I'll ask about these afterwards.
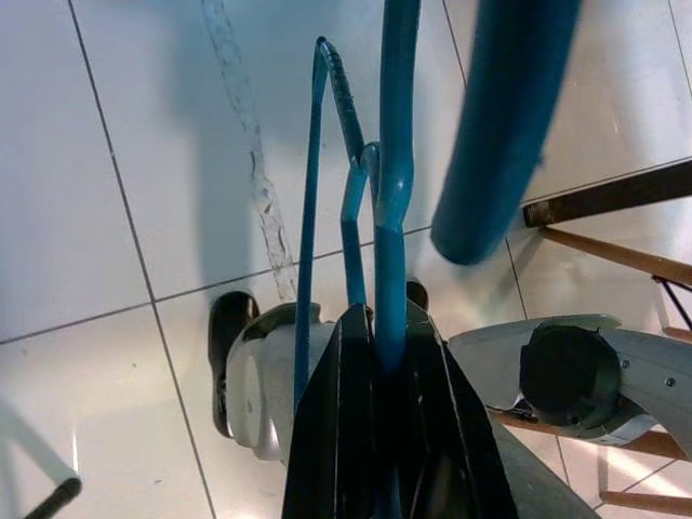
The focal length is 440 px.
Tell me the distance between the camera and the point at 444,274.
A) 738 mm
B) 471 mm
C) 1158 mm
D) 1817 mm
A
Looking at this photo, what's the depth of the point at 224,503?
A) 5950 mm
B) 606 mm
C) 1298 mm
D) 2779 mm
B
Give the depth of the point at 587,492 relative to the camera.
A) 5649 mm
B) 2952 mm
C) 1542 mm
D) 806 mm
D
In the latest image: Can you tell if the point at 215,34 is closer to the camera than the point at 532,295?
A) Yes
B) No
A
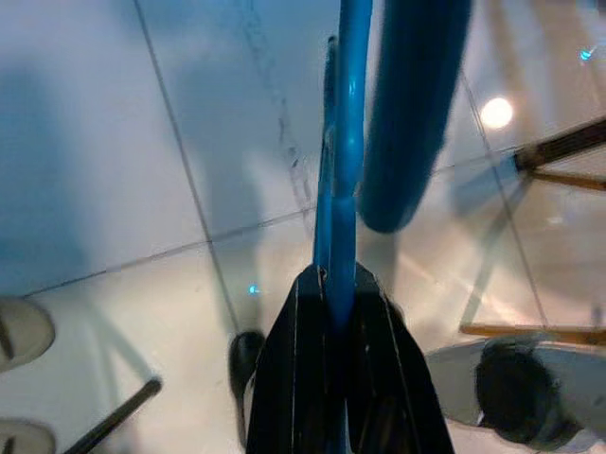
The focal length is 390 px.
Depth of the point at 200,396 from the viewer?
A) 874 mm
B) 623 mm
B
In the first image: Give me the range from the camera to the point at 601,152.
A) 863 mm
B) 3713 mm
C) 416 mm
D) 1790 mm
A
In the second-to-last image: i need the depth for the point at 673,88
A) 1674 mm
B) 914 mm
B
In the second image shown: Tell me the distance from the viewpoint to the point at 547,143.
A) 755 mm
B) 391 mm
A
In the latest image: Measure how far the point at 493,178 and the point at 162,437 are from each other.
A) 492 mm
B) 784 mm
B
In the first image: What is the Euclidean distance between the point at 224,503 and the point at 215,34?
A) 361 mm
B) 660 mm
B
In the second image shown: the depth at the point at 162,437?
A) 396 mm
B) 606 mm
B
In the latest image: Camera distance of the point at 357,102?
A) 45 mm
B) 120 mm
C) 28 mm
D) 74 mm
D
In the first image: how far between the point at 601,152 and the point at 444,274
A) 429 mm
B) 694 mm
A
